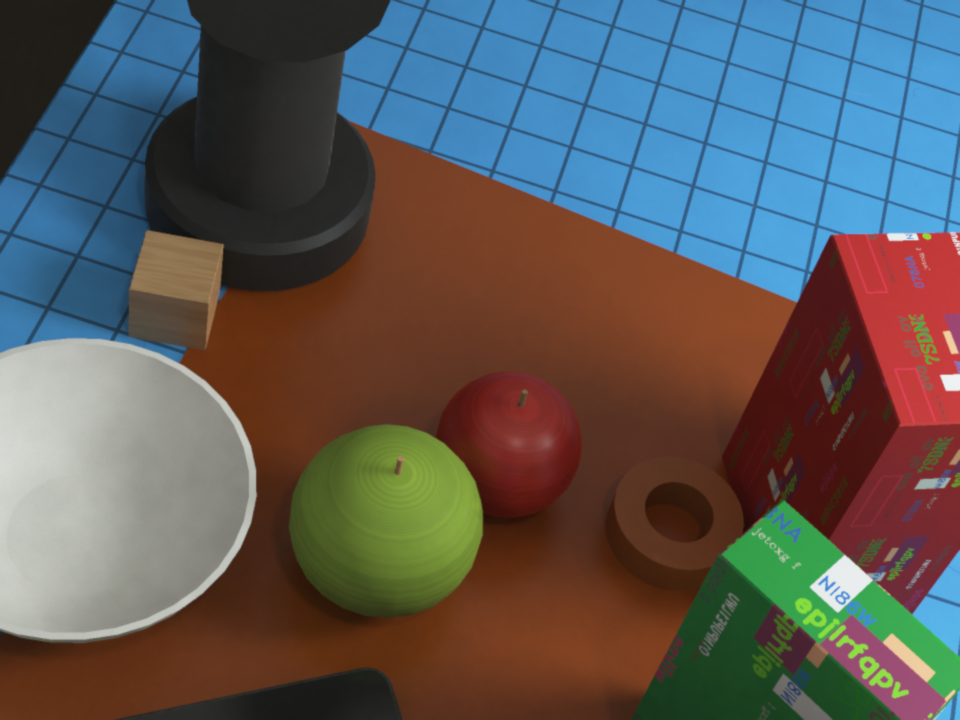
pixel (820, 213) z-depth: 95.6 centimetres
point-to-point distance the bowl @ (113, 489)–the cube @ (175, 290): 9.6 centimetres
the cube @ (175, 290) depth value: 80.7 centimetres
farther item, pixel (164, 265) vs the box @ (865, 410): pixel (164, 265)
pixel (551, 399) z distance from camera: 77.9 centimetres
the bowl @ (113, 489) depth: 77.7 centimetres
camera proximity pixel (13, 694) vs pixel (663, 259): pixel (13, 694)
